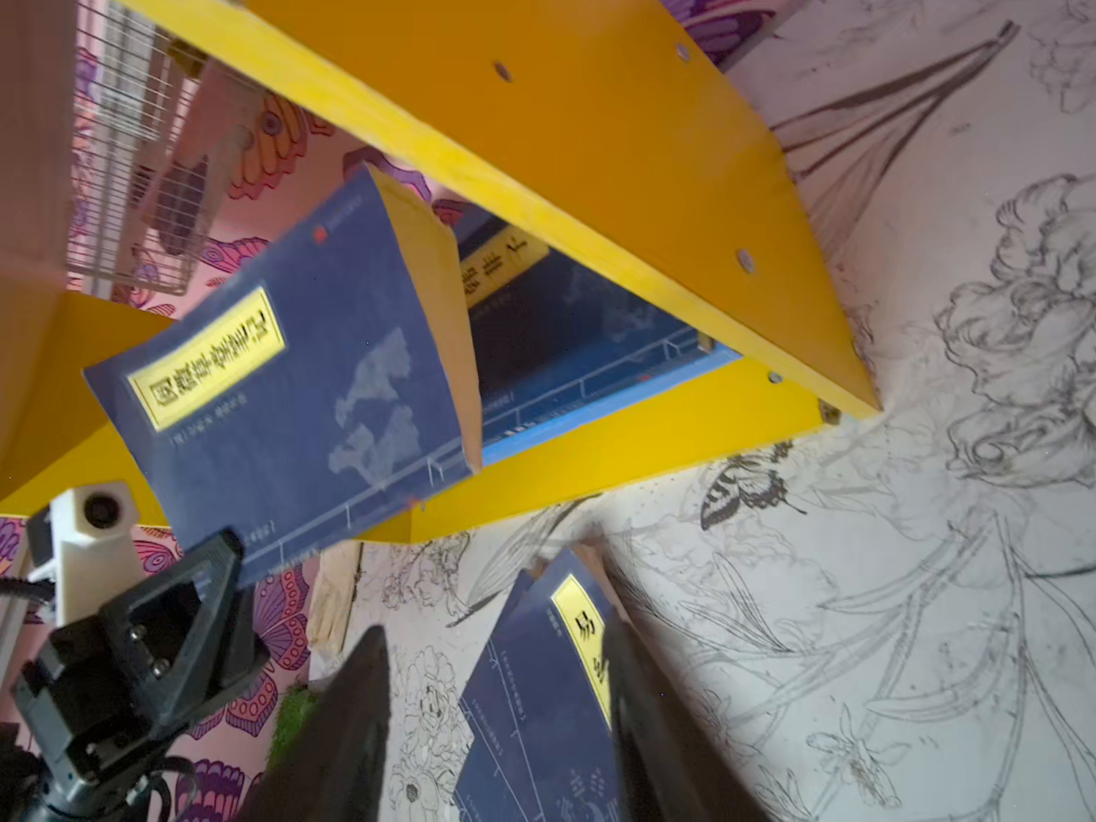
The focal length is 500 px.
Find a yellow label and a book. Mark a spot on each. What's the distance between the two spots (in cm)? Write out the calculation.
Yellow label: pixel (236, 343), depth ≈ 24.0 cm
Book: pixel (295, 413), depth ≈ 22.9 cm
Offset in the image plane ≈ 4.5 cm
Depth offset = 24.0 - 22.9 = 1.1 cm
Total distance = sqrt(offset in the image plane^2 + depth offset^2) = sqrt(4.5^2 + 1.1^2) = 4.6 cm
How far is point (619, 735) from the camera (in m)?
0.087
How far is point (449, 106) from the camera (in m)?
0.112
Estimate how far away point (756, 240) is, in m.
0.233
